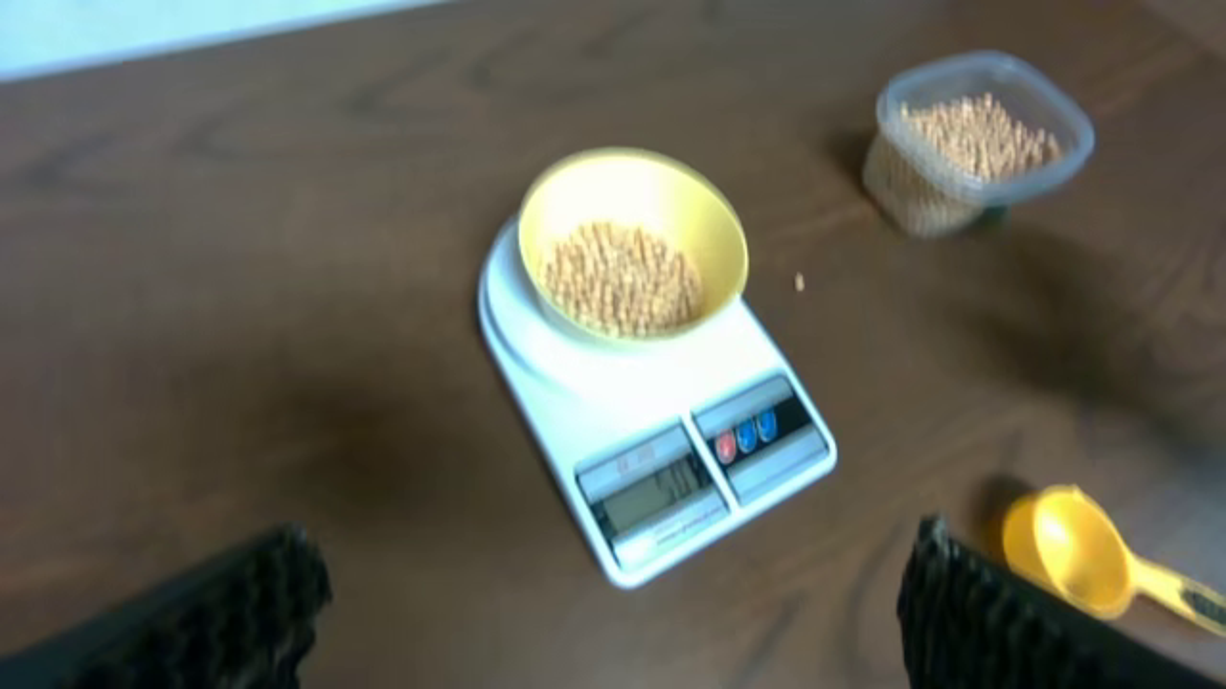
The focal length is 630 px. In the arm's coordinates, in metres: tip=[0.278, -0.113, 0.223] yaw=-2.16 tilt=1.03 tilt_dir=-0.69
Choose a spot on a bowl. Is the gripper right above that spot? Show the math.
Bowl: at (610, 184)
Where the gripper would land: (536, 677)
Error right in the picture: about 0.019 m
Error up in the picture: about 0.239 m
Picture right, in the arm's axes = (cos(yaw), sin(yaw)) = (cos(-2.16), sin(-2.16)) = (-0.556, -0.831)
Picture up, in the arm's axes = (-sin(yaw), cos(yaw)) = (0.831, -0.556)
Move = error right * picture right + error up * picture up = 0.019 * (-0.556, -0.831) + 0.239 * (0.831, -0.556) = (0.188, -0.149) m
Target = tip + move = (0.278, -0.113) + (0.188, -0.149) = (0.466, -0.262) m
Distance to move = sqrt(0.188^2 + (-0.149)^2) = 0.240 m
Lined up (within 0.02 m)? 0.240 >= 0.02, so no
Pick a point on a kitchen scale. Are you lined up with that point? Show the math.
Kitchen scale: at (679, 427)
Where the gripper would land: (536, 677)
Error right in the picture: about 0.066 m
Error up in the picture: about 0.120 m
Picture right, in the arm's axes = (cos(yaw), sin(yaw)) = (cos(-2.16), sin(-2.16)) = (-0.556, -0.831)
Picture up, in the arm's axes = (-sin(yaw), cos(yaw)) = (0.831, -0.556)
Move = error right * picture right + error up * picture up = 0.066 * (-0.556, -0.831) + 0.120 * (0.831, -0.556) = (0.063, -0.122) m
Target = tip + move = (0.278, -0.113) + (0.063, -0.122) = (0.341, -0.235) m
Distance to move = sqrt(0.063^2 + (-0.122)^2) = 0.137 m
Lined up (within 0.02 m)? 0.137 >= 0.02, so no
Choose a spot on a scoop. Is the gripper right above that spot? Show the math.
Scoop: at (1066, 552)
Where the gripper would land: (536, 677)
Error right in the picture: about 0.296 m
Error up in the picture: about 0.067 m
Picture right, in the arm's axes = (cos(yaw), sin(yaw)) = (cos(-2.16), sin(-2.16)) = (-0.556, -0.831)
Picture up, in the arm's axes = (-sin(yaw), cos(yaw)) = (0.831, -0.556)
Move = error right * picture right + error up * picture up = 0.296 * (-0.556, -0.831) + 0.067 * (0.831, -0.556) = (-0.109, -0.283) m
Target = tip + move = (0.278, -0.113) + (-0.109, -0.283) = (0.169, -0.396) m
Distance to move = sqrt((-0.109)^2 + (-0.283)^2) = 0.303 m
Lined up (within 0.02 m)? 0.303 >= 0.02, so no
